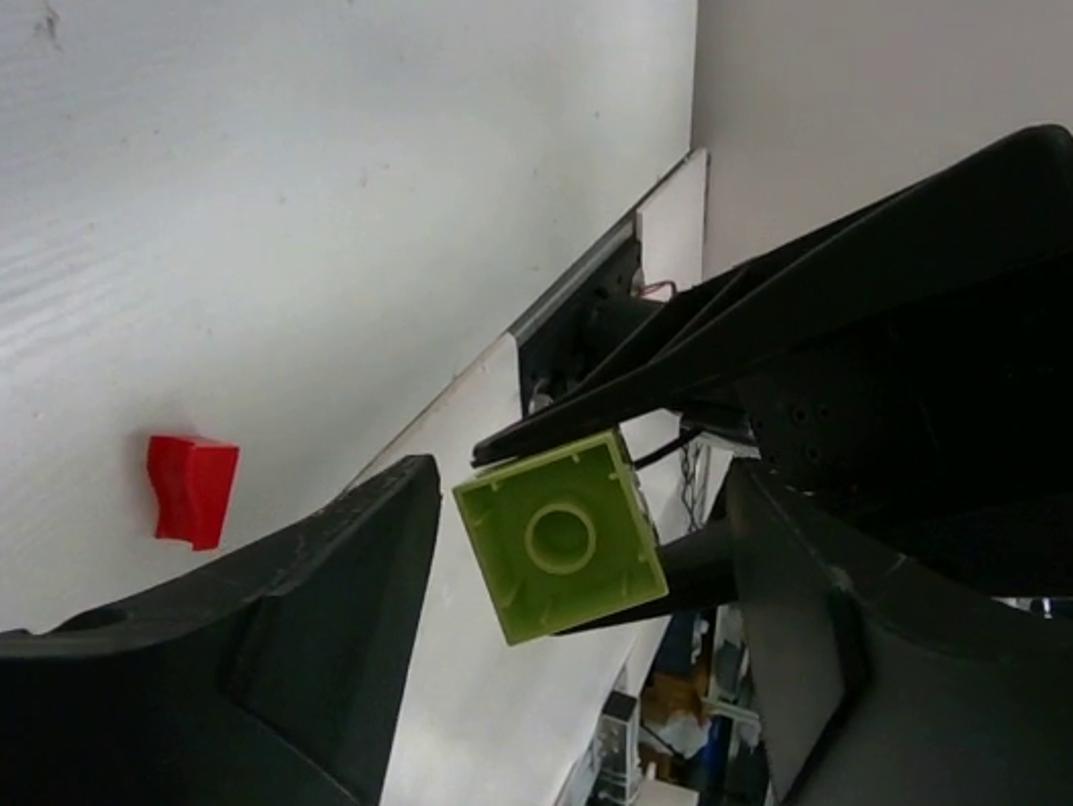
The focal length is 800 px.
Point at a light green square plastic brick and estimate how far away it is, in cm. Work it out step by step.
Pixel: (559, 527)
Opposite edges: (479, 565), (643, 510)
Size in the image = sqrt((643 - 479)^2 + (565 - 510)^2) = 173 px
Real size ≈ 3.3 cm
Distance from the camera = focal length * real size / size in the image = 800 * 3.3 / 173 = 15.3 cm
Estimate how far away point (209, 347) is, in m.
0.241
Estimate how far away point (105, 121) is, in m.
0.195
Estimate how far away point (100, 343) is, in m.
0.207
